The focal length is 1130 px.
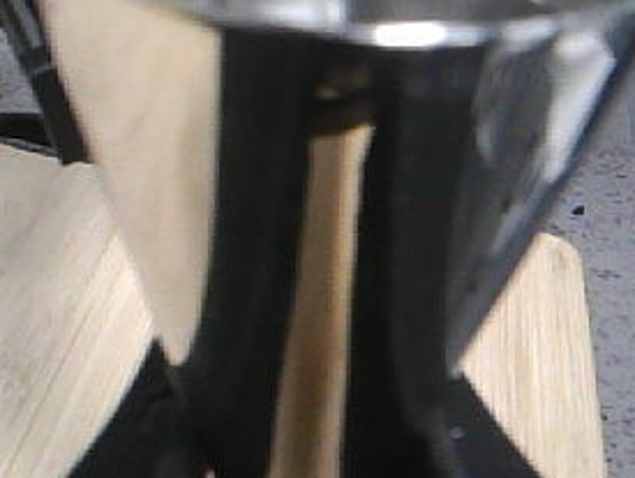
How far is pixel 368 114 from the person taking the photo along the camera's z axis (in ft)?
0.207

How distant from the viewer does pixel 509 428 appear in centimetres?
25.1

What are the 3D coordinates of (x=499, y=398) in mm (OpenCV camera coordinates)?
(40, 35, 259)

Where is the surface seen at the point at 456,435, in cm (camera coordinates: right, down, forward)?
(1.1, 1.5, 9.0)

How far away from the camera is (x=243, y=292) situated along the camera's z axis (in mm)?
76

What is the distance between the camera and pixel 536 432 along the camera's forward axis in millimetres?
251

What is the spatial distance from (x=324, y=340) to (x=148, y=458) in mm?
17

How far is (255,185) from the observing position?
68 millimetres

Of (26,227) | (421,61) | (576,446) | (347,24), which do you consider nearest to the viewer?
(421,61)

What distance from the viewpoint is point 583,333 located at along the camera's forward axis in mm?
278

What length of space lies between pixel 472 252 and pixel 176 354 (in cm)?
2.5

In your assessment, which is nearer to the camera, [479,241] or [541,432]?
[479,241]

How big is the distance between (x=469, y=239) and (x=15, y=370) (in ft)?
0.612

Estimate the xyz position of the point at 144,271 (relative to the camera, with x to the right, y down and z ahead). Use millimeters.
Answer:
(-13, 2, 84)

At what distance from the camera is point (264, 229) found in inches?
2.78

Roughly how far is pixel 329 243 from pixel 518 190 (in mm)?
13

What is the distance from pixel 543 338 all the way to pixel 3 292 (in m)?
0.126

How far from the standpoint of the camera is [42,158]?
0.308 m

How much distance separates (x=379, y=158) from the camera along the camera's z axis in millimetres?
66

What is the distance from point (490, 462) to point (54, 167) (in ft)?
0.779

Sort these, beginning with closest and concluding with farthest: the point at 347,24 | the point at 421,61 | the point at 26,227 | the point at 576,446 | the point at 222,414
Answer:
1. the point at 421,61
2. the point at 222,414
3. the point at 347,24
4. the point at 576,446
5. the point at 26,227

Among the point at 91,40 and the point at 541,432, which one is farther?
the point at 541,432

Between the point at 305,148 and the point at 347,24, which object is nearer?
the point at 305,148
